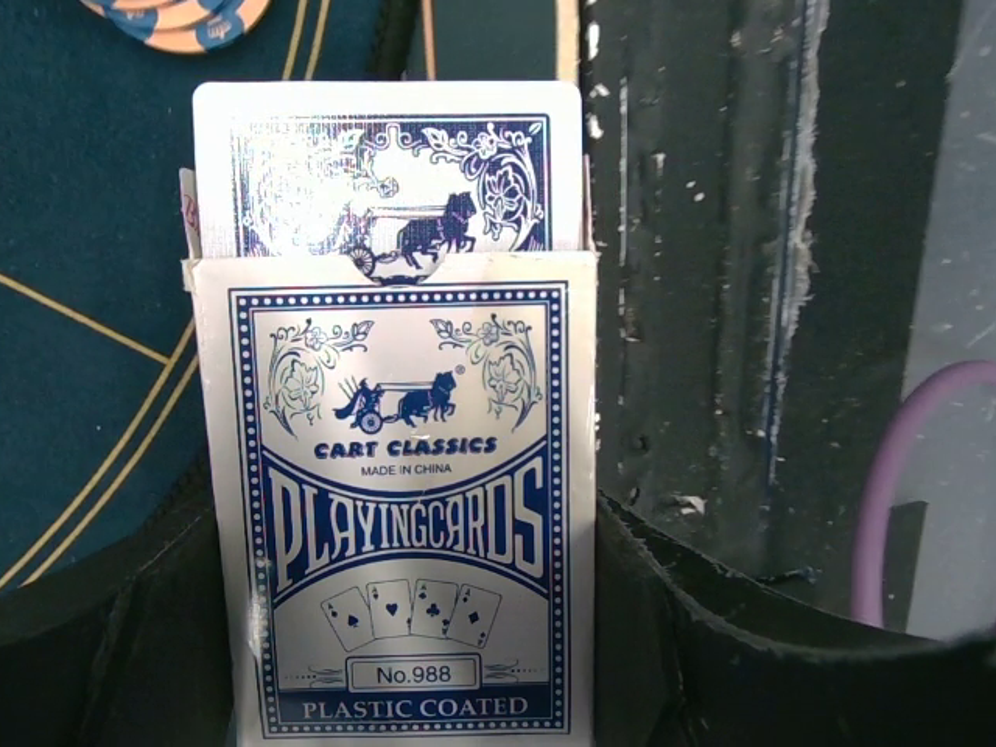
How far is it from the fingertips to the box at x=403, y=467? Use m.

0.052 meters

